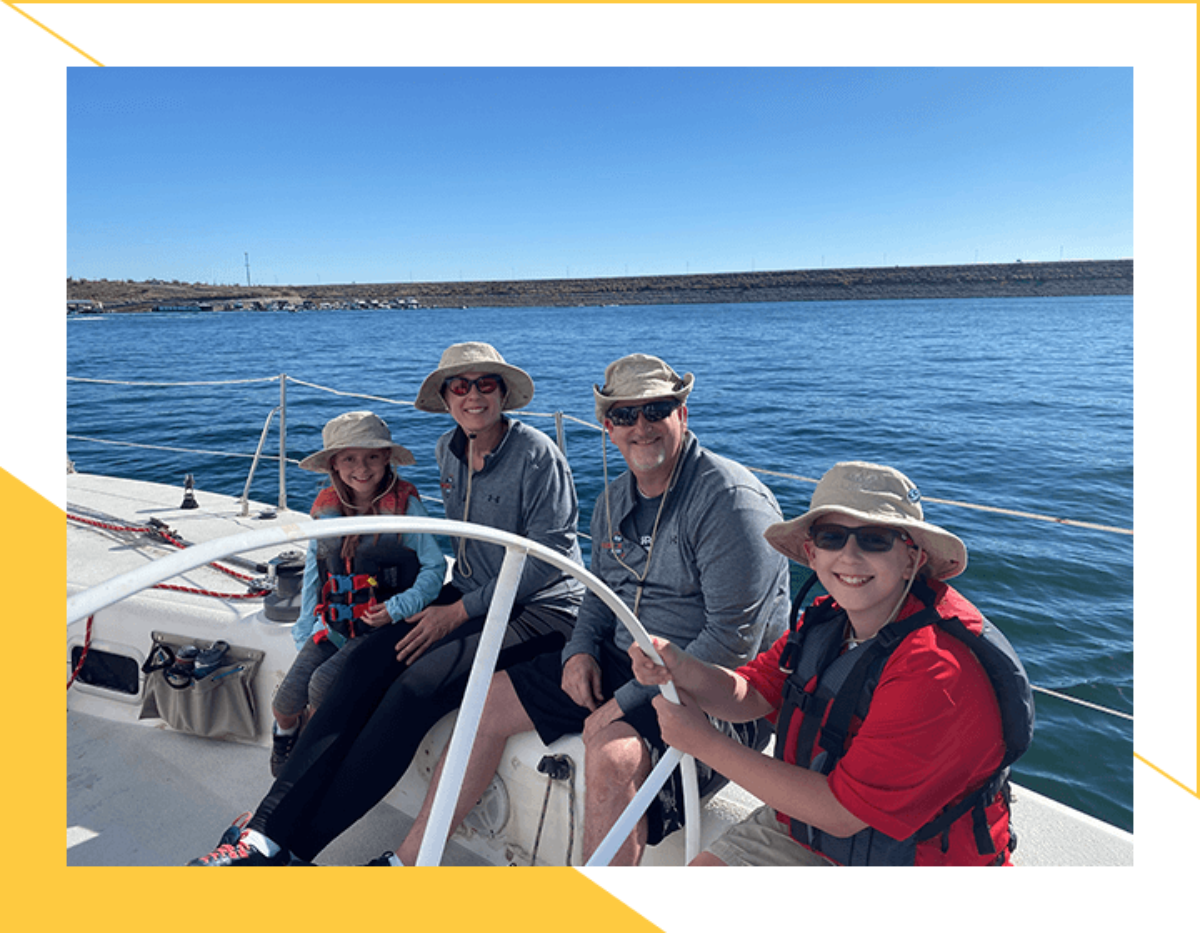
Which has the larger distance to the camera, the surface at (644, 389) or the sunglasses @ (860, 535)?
the surface at (644, 389)
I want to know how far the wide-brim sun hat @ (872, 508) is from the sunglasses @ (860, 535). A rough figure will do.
5 centimeters
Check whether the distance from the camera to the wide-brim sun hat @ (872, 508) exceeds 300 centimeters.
no
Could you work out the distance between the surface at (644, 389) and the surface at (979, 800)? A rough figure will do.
91 centimeters
